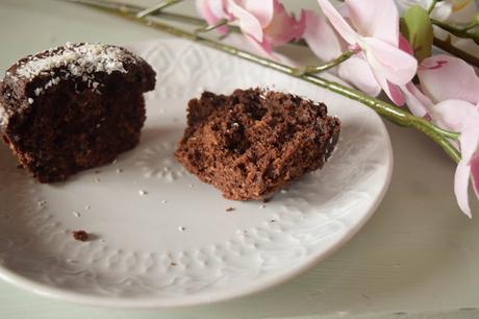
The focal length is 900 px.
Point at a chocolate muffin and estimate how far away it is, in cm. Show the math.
Position in the image: (255, 141)
Endpoints: (178, 147), (338, 135)
Size in pixels = √((338 − 178)² + (147 − 135)²) = 160 px
Real size ≈ 7.3 cm
Distance = focal length × real size ÷ size in pixels = 900 × 7.3 ÷ 160 = 41.1 cm
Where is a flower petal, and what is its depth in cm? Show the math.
Position in the image: (462, 187)
Endpoints: (461, 161), (469, 217)
Size in pixels = √((469 − 461)² + (217 − 161)²) = 57 px
Real size ≈ 2.2 cm
Distance = focal length × real size ÷ size in pixels = 900 × 2.2 ÷ 57 = 34.7 cm
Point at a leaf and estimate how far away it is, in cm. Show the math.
Position in the image: (418, 31)
Endpoints: (411, 6), (424, 58)
Size in pixels = √((424 − 411)² + (58 − 6)²) = 54 px
Real size ≈ 2.4 cm
Distance = focal length × real size ÷ size in pixels = 900 × 2.4 ÷ 54 = 40.0 cm
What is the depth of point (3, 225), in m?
0.396
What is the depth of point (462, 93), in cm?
39.2
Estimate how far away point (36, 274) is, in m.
0.365
